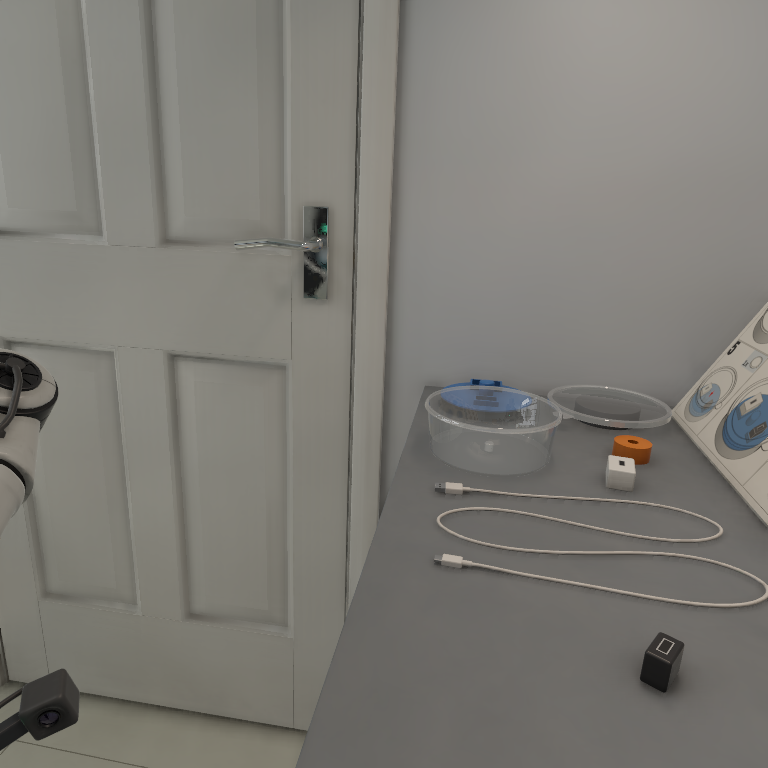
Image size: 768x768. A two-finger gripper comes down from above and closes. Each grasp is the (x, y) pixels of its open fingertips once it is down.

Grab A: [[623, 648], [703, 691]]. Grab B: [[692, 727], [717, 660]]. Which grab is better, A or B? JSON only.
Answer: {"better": "A", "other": "misses"}

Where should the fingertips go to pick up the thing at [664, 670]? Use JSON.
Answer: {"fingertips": [[630, 654], [693, 686]]}

